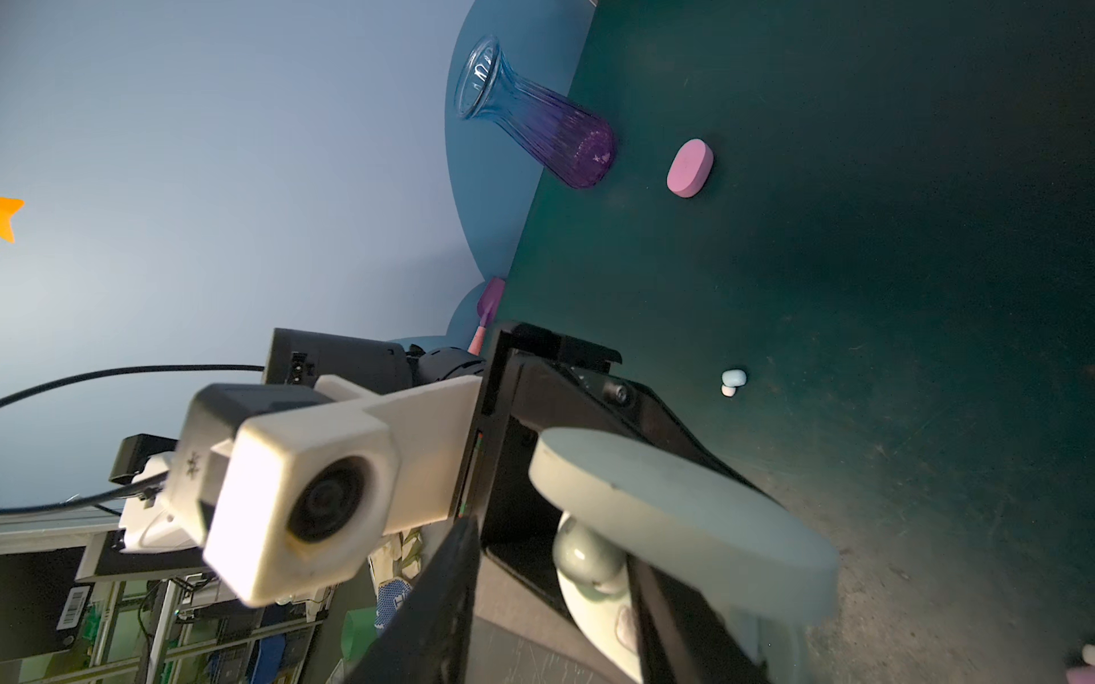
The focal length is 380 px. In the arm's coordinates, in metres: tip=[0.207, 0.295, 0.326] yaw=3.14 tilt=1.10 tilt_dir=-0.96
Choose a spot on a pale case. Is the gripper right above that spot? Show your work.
Pale case: at (681, 515)
Where the gripper would land: (561, 538)
Offset right in the picture: about 0.041 m
Offset up in the picture: about 0.008 m
Picture right, in the arm's axes = (cos(yaw), sin(yaw)) = (cos(3.14), sin(3.14)) = (-1.000, 0.002)
Picture up, in the arm's axes = (-sin(yaw), cos(yaw)) = (-0.002, -1.000)
Move = offset right * picture right + offset up * picture up = 0.041 * (-1.000, 0.002) + 0.008 * (-0.002, -1.000) = (-0.041, -0.008) m
Target = tip + move = (0.207, 0.295) + (-0.041, -0.008) = (0.166, 0.287) m
Length of the move = sqrt((-0.041)^2 + (-0.008)^2) = 0.042 m
Lined up (within 0.02 m)? 0.042 >= 0.02, so no
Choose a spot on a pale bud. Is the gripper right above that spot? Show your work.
Pale bud: at (587, 553)
Where the gripper would land: (561, 538)
Offset right in the picture: about 0.006 m
Offset up in the picture: about -0.003 m
Picture right, in the arm's axes = (cos(yaw), sin(yaw)) = (cos(3.14), sin(3.14)) = (-1.000, 0.002)
Picture up, in the arm's axes = (-sin(yaw), cos(yaw)) = (-0.002, -1.000)
Move = offset right * picture right + offset up * picture up = 0.006 * (-1.000, 0.002) + (-0.003) * (-0.002, -1.000) = (-0.006, 0.003) m
Target = tip + move = (0.207, 0.295) + (-0.006, 0.003) = (0.201, 0.298) m
Length of the move = sqrt((-0.006)^2 + 0.003^2) = 0.007 m
Lined up (within 0.02 m)? 0.007 < 0.02, so yes
